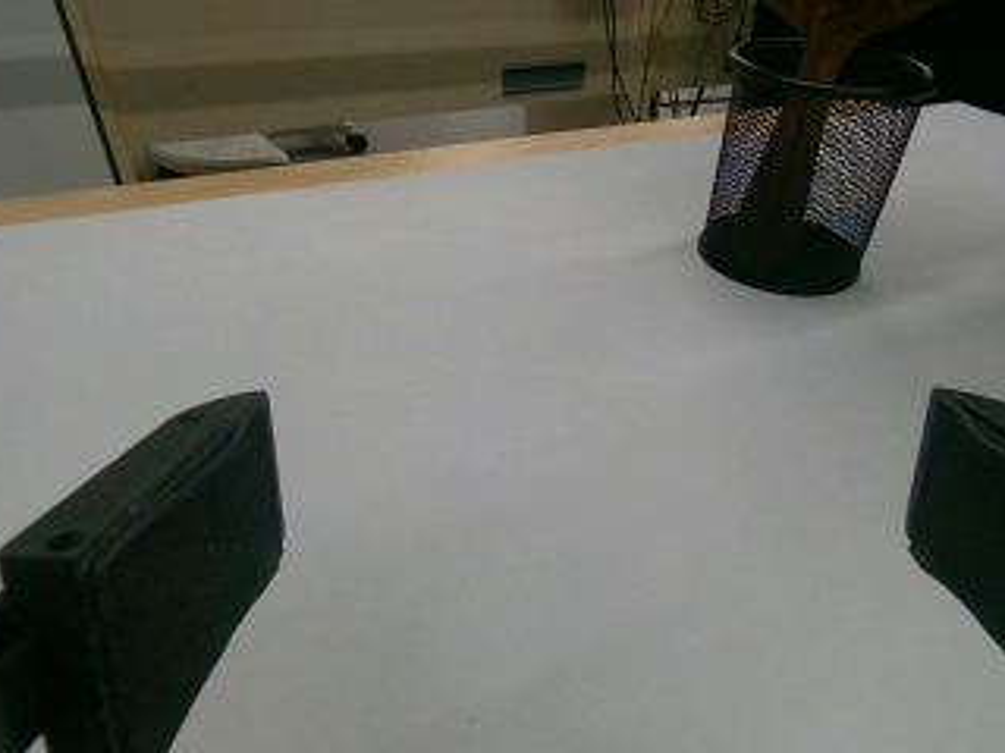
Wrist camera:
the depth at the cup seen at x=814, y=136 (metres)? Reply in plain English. The estimated depth of the cup seen at x=814, y=136 from the camera is 0.288 metres.
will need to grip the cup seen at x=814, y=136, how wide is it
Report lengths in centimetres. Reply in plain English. A gripper closing on the cup seen at x=814, y=136 needs an opening of about 7.7 centimetres.
